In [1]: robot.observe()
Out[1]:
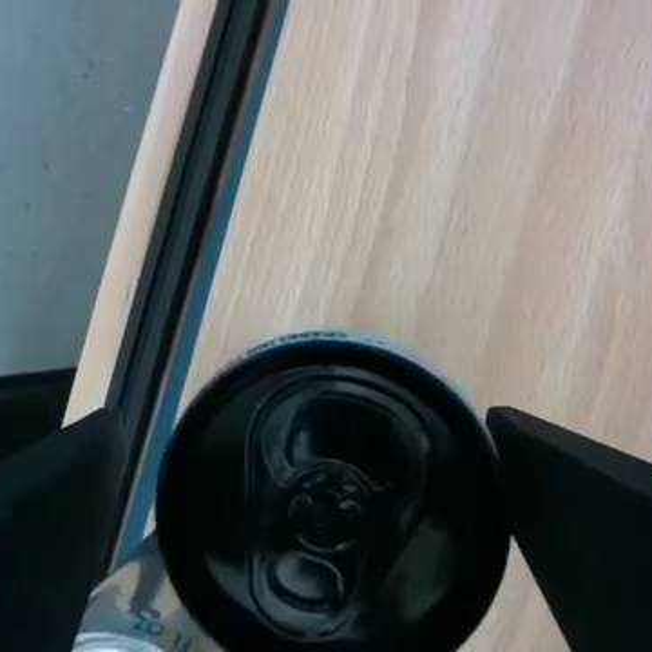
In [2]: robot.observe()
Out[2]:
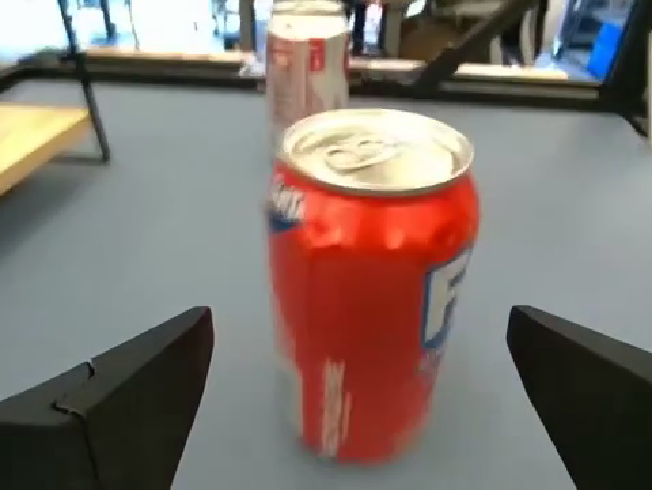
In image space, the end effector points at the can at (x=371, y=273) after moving up.
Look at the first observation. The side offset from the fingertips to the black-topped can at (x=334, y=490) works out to 4 mm right.
